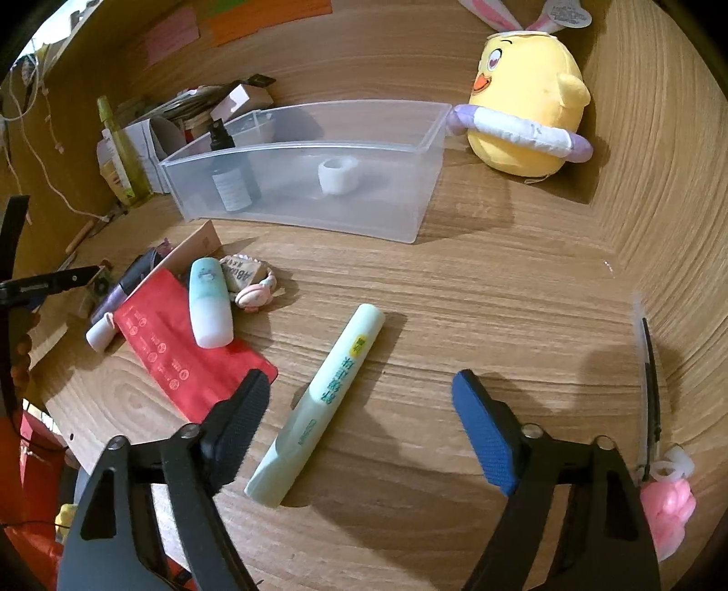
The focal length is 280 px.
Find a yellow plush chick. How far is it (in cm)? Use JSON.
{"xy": [528, 113], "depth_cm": 16.7}
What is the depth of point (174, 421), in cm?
11.9
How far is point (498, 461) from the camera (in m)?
0.064
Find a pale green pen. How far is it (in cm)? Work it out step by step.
Position in the image: (326, 396)
Endpoints: (301, 395), (334, 415)
Size in pixels = sqrt((334 - 301)^2 + (415 - 395)^2) = 39 px
Real size: about 1.6 cm
Depth = focal length * real size / size in pixels = 280 * 1.6 / 39 = 11.5 cm
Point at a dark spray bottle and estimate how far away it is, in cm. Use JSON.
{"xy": [228, 173], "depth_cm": 19.3}
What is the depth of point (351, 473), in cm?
10.2
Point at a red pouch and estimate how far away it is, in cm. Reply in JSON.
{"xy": [182, 350], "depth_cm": 13.4}
